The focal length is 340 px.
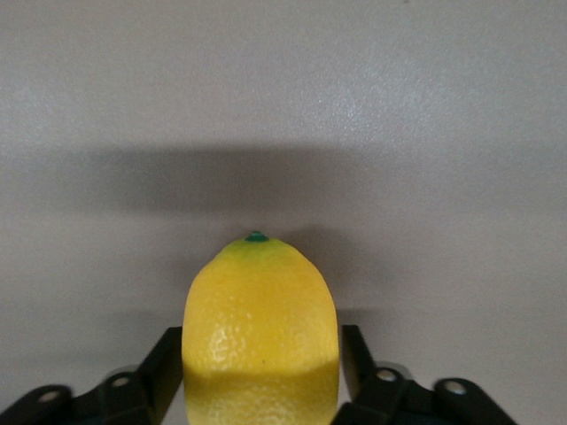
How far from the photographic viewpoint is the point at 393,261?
0.158m

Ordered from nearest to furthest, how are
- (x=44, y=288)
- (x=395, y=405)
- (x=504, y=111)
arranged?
(x=395, y=405) < (x=504, y=111) < (x=44, y=288)

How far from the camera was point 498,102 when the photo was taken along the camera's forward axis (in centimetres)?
14.2

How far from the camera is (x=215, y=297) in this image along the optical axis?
119mm

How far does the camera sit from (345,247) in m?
0.157

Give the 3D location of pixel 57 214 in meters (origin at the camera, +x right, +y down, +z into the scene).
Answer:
(-0.107, 0.000, 0.158)

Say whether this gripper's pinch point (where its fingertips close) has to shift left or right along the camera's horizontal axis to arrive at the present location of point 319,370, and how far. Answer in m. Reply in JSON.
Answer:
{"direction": "right", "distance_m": 0.022}

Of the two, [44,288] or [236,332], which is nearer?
[236,332]

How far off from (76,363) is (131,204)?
0.091 meters

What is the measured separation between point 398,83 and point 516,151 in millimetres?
59

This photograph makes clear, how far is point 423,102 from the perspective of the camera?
143 millimetres

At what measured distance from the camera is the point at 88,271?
16.4 cm

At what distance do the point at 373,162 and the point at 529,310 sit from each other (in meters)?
0.103

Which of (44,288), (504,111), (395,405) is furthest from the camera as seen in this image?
(44,288)

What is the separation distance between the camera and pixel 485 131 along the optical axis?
0.474ft

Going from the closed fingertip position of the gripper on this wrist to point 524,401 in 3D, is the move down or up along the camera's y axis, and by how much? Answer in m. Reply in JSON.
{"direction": "down", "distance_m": 0.035}

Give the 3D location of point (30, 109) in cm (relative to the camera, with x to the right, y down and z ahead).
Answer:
(-11.2, -4.6, 14.9)

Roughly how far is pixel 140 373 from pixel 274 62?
0.128 m

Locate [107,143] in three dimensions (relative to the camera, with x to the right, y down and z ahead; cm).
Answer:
(-7.9, -3.1, 15.1)

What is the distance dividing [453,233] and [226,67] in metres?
0.123

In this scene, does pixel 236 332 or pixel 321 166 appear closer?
pixel 236 332

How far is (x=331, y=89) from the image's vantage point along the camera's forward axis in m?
0.143

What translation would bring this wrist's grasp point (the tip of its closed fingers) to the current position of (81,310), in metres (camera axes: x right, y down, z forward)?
(-0.090, -0.012, 0.005)

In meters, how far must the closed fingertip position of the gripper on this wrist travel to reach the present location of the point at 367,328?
0.050

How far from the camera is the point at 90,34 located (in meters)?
0.142
